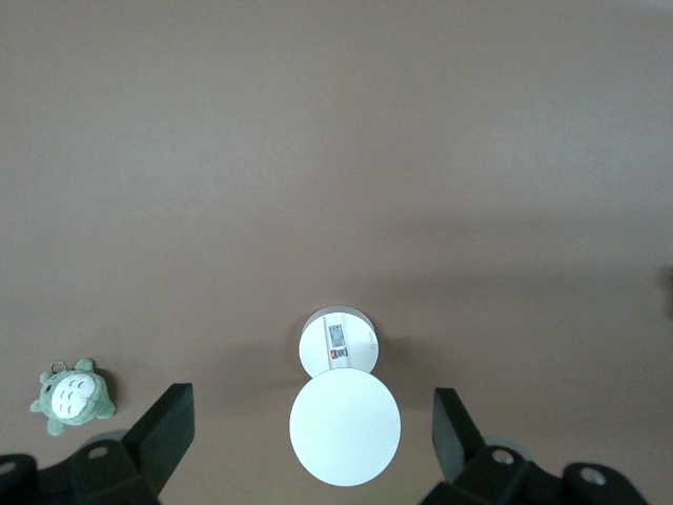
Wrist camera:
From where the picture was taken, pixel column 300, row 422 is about 43.1 centimeters away.
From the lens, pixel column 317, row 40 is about 56.3 centimeters away.
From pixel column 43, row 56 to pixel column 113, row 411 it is 53.2 centimeters.
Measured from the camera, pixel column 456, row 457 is 11.9 centimeters away.
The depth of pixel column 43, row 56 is 56.0 centimeters.
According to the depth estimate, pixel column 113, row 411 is 64.1 centimeters from the camera.
